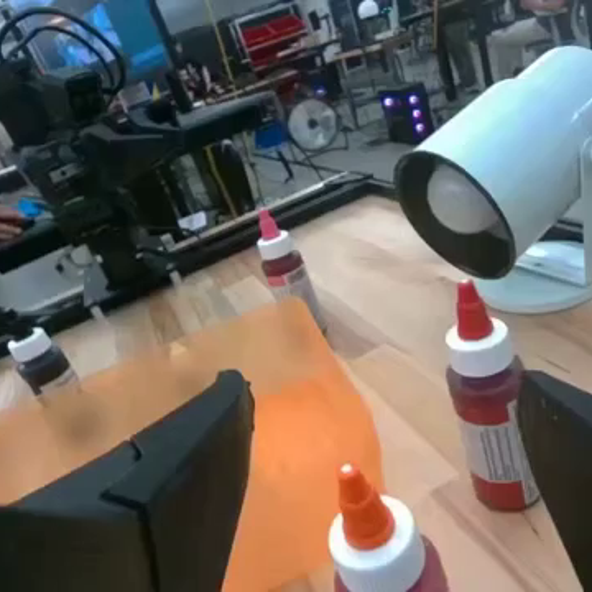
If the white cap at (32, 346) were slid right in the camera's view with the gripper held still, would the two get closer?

yes

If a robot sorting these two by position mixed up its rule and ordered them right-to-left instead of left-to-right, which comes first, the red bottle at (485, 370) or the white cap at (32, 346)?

the red bottle

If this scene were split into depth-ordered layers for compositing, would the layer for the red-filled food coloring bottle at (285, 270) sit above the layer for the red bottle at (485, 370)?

no

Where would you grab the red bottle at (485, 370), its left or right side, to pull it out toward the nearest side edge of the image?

right

